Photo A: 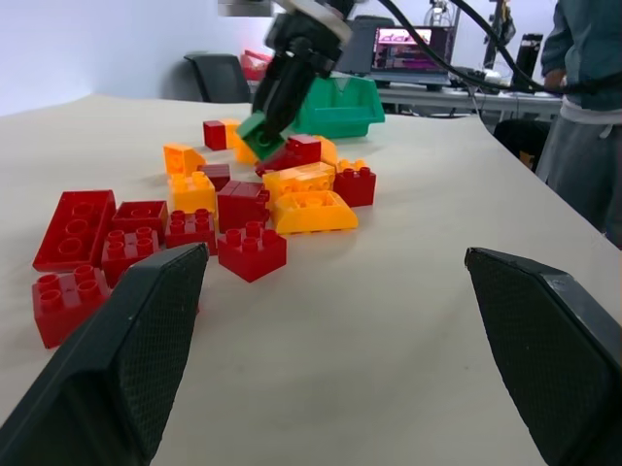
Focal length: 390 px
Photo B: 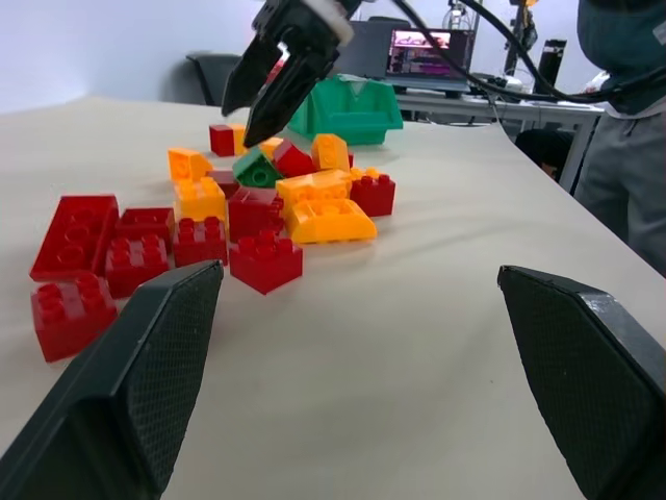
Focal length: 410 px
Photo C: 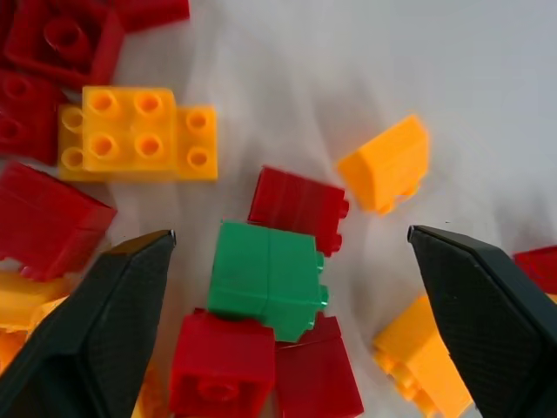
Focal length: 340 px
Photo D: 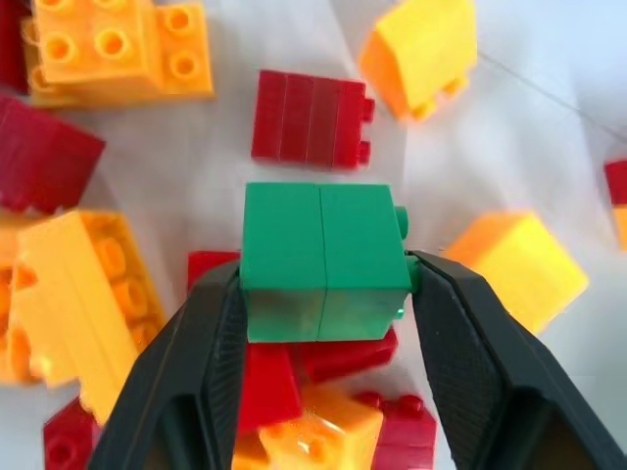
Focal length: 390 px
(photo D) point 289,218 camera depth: 0.101 m
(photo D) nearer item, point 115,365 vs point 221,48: Point 115,365
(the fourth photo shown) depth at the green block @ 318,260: 0.094 m
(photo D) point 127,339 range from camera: 0.103 m
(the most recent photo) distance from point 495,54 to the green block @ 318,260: 0.112 m
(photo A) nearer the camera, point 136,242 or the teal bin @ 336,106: Point 136,242
